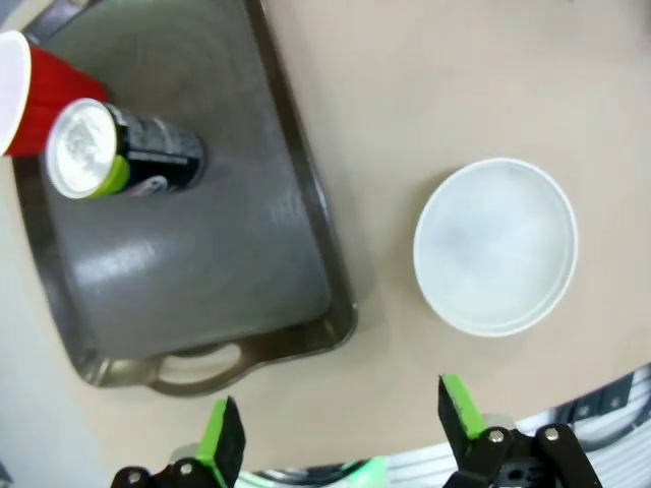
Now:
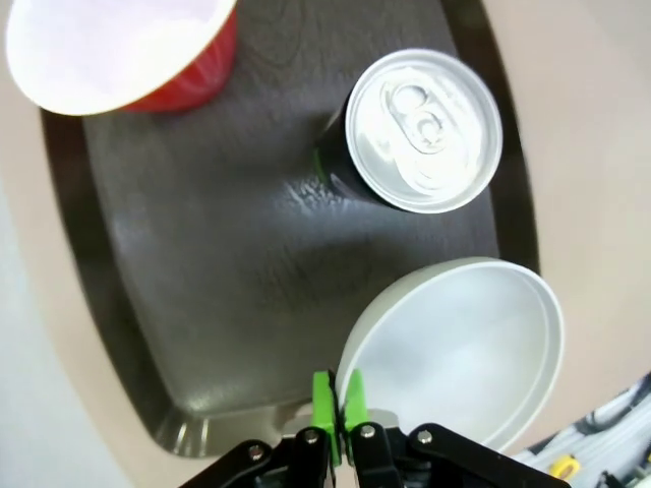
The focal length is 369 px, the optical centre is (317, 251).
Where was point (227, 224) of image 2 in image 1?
[92, 217]
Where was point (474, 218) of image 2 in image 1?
[270, 199]
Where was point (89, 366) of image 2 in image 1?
[34, 320]
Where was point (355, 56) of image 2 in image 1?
[160, 79]
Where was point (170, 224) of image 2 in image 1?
[65, 219]
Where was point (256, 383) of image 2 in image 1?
[124, 339]
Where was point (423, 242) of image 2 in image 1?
[223, 224]
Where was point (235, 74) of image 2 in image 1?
hidden
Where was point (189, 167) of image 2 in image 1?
hidden
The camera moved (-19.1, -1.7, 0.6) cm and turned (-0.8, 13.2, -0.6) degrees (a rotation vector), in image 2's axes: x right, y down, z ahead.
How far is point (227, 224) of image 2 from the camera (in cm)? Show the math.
Same point in image 1: (92, 217)
Lens distortion: too large to triangulate
Depth by eye ≈ 21.3 cm
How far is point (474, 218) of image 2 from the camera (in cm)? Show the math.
Same point in image 1: (270, 199)
Lens distortion: too large to triangulate
Depth by eye ≈ 22.9 cm
